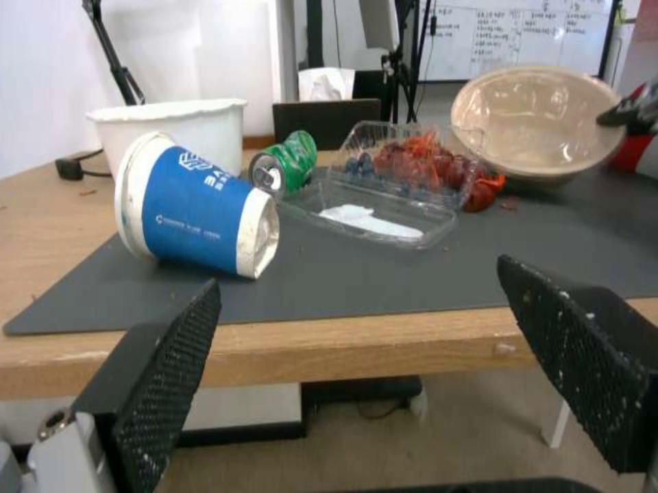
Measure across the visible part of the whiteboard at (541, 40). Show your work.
True span ≈ 138.9 cm
Endpoints: (425, 40), (605, 40)
Apparent span = 605 − 425 = 180 px
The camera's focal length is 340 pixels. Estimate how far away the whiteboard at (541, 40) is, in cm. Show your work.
Distance from the camera = focal length × true span ÷ apparent span = 340 × 138.9 ÷ 180 = 262.4 cm
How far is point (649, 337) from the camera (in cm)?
7.3
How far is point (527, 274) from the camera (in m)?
0.101
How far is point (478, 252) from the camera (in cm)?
31.1
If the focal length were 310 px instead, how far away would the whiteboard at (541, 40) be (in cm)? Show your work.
Distance from the camera = focal length × true span ÷ apparent span = 310 × 138.9 ÷ 180 = 239.2 cm
